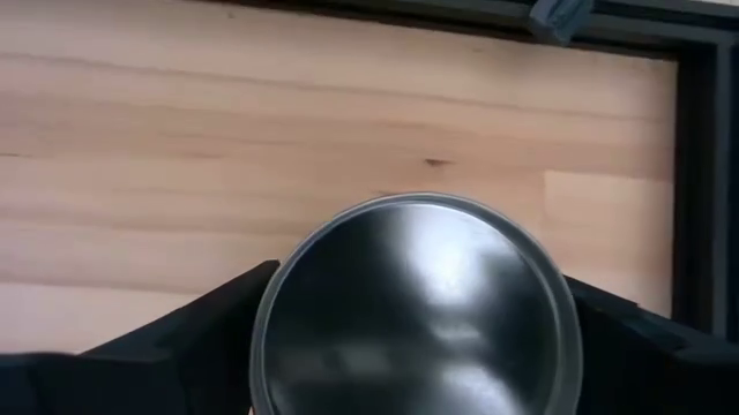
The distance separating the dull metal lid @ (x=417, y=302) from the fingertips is 25 millimetres.
